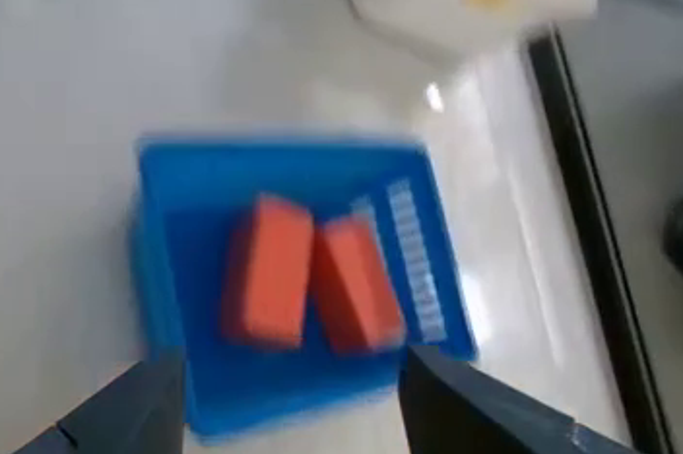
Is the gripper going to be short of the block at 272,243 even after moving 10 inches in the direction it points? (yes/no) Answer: No
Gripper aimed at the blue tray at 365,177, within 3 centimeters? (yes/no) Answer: No
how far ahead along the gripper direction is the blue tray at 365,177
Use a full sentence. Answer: To be level with the blue tray at 365,177, the gripper must still advance 21.6 centimeters.
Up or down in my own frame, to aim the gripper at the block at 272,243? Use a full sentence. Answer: To aim directly at the block at 272,243, the end effector must shift, in its own frame, down.
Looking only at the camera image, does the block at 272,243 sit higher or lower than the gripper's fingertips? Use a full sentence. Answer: The block at 272,243 is higher in the camera image.
